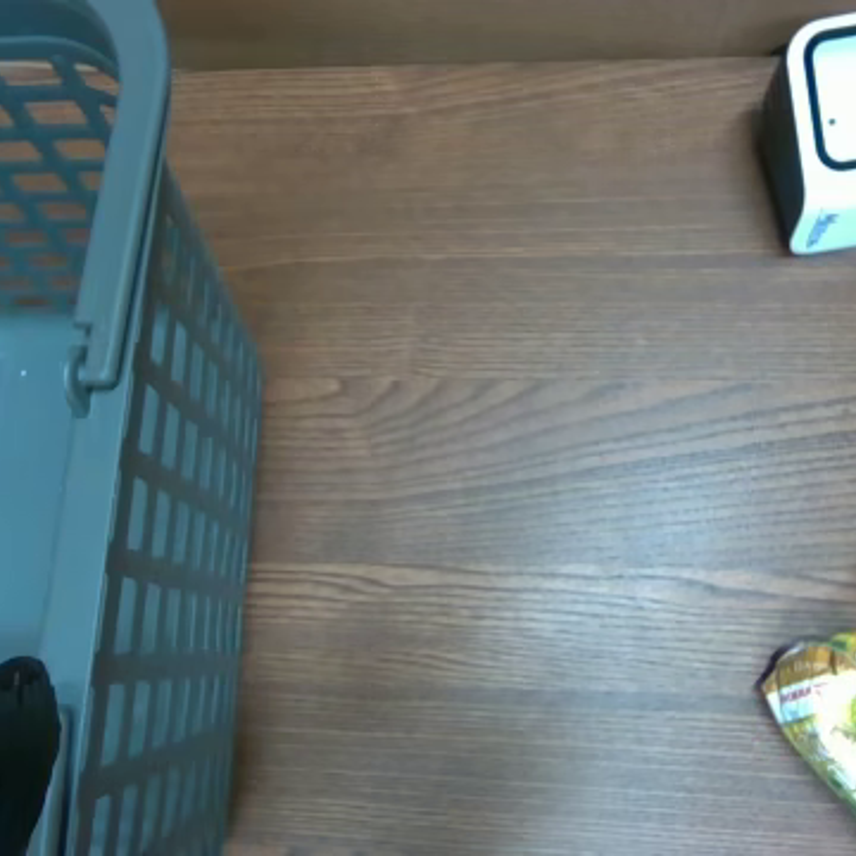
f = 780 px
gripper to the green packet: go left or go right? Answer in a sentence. The side of the gripper that the green packet is on is the right.
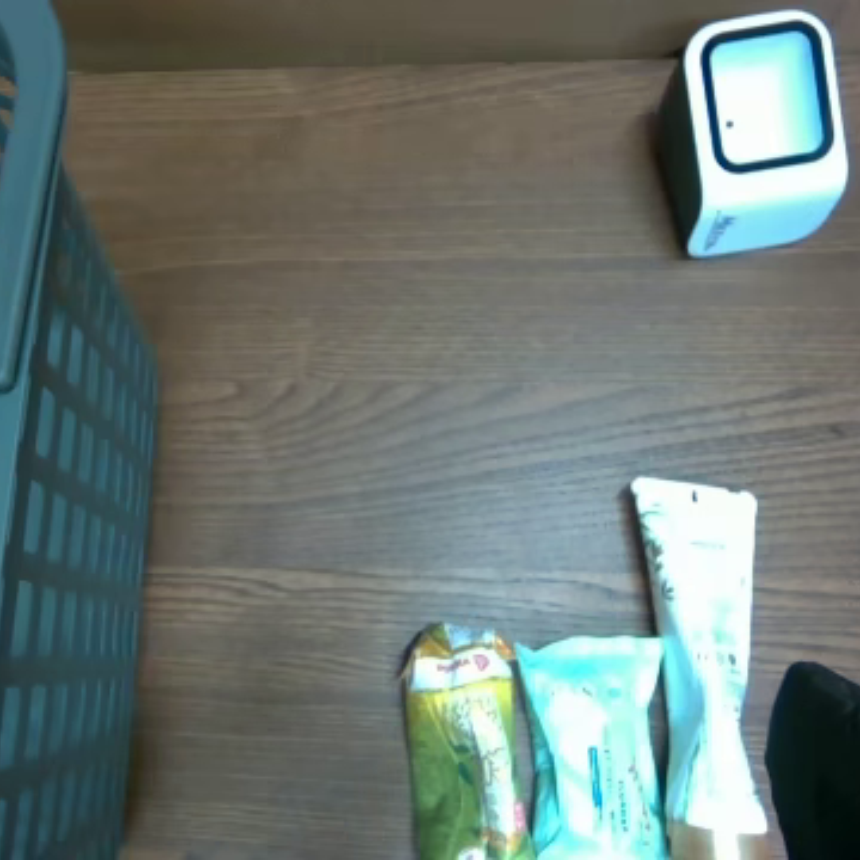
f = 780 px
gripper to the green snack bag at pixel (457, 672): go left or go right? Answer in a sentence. The side of the gripper that the green snack bag at pixel (457, 672) is on is the right.
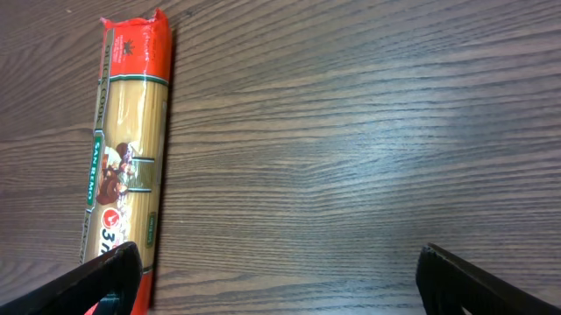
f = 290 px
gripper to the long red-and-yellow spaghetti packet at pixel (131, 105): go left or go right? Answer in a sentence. The side of the gripper that the long red-and-yellow spaghetti packet is on is the left.
